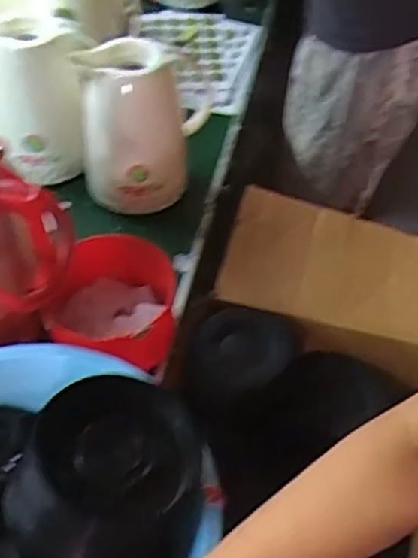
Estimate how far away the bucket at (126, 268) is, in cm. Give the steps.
Opposite edges: (45, 312), (169, 352)
Real size ≈ 17.5 cm
Apparent size = sqrt((169 - 45)^2 + (352 - 312)^2) = 130 px
Focal length ≈ 600 px
Distance = focal length * real size / apparent size = 600 * 17.5 / 130 = 80.8 cm
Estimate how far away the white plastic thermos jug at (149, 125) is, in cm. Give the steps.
Opposite edges: (141, 37), (141, 215)
Real size ≈ 28.2 cm
Apparent size = 215 - 37 = 178 px
Distance = focal length * real size / apparent size = 600 * 28.2 / 178 = 95.1 cm
